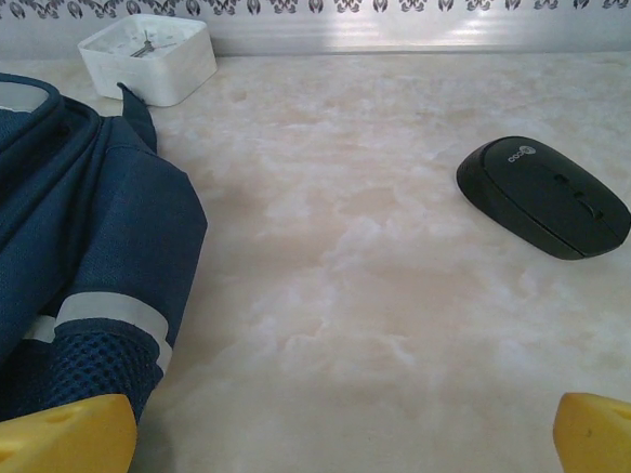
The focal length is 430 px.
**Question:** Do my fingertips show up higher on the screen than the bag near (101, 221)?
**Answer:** No.

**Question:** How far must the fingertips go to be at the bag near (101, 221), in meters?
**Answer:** 0.134 m.

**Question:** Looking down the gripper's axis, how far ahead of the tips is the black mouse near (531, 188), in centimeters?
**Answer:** 15.5 cm.

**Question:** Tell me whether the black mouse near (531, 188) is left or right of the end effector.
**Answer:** Right.

